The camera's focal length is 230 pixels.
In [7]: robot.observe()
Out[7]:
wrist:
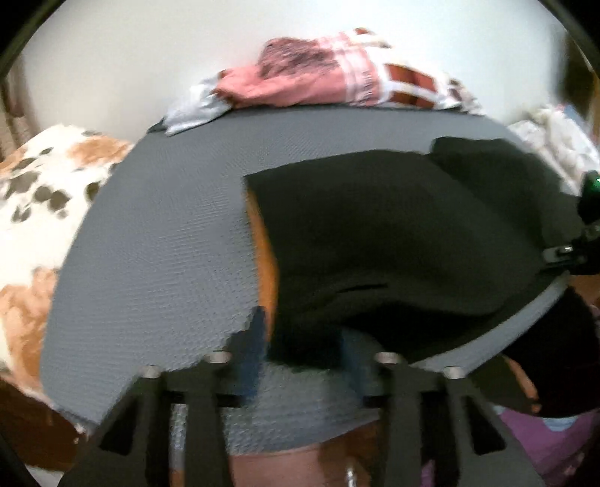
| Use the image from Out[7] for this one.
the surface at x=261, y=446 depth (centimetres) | 10 |
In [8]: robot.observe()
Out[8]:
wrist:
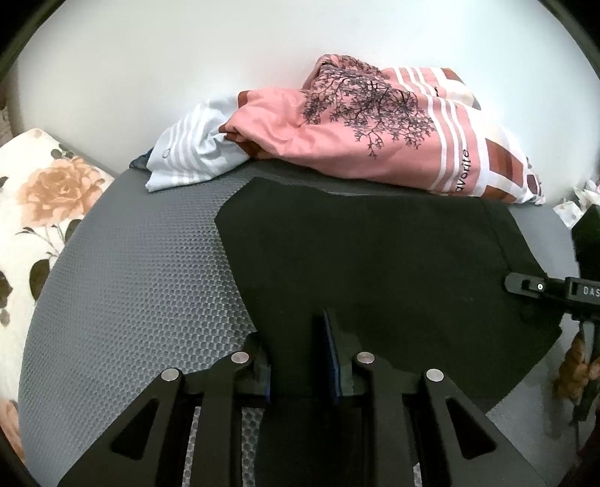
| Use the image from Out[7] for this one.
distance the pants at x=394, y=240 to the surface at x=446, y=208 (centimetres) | 7 |
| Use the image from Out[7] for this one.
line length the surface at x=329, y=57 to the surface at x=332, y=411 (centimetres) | 56 |
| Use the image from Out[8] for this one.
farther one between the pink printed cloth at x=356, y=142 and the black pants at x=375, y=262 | pink printed cloth |
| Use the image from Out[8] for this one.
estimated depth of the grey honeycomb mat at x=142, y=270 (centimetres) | 17 |
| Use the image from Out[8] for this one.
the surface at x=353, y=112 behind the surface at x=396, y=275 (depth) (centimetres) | 9 |
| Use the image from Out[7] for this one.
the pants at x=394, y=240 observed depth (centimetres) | 15 |
